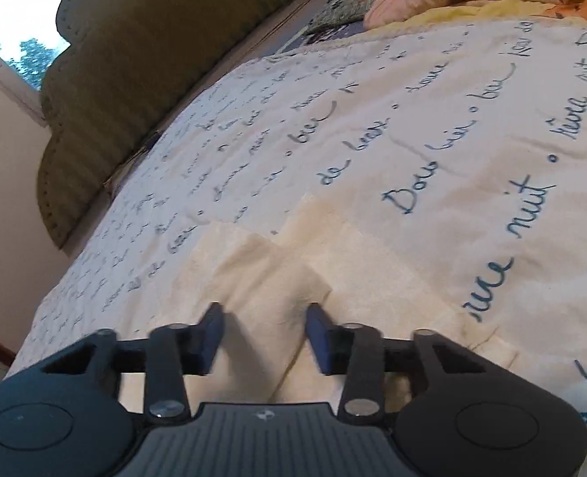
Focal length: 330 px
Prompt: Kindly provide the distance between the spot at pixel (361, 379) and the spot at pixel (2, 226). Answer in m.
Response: My estimate is 1.675m.

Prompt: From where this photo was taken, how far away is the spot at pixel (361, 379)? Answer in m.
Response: 0.069m from the camera.

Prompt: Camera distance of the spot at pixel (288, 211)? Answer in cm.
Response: Roughly 22.1cm.

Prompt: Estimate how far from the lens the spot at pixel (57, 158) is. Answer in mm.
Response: The camera is 1107mm from the spot at pixel (57, 158).

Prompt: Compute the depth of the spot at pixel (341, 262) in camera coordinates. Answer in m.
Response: Approximately 0.169m.

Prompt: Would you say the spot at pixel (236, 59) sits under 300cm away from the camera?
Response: yes

